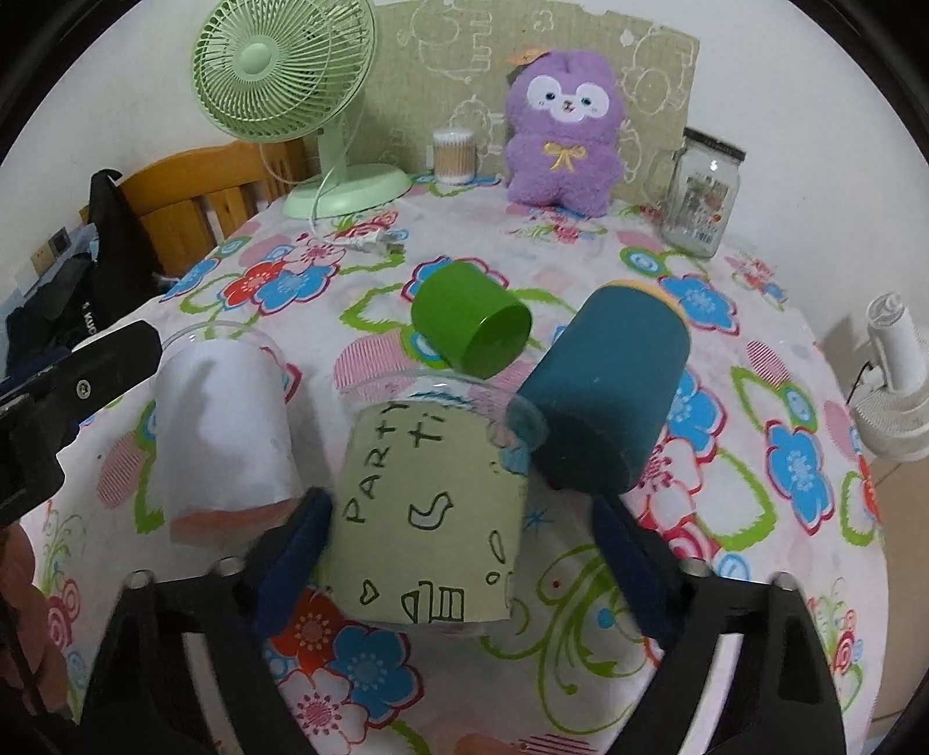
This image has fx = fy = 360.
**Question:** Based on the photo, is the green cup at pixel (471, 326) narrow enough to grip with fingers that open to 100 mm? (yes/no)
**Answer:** Yes

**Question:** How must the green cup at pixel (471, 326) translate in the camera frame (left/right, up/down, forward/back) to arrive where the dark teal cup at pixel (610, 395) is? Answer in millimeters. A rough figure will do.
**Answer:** 52 mm right, 33 mm down, 39 mm back

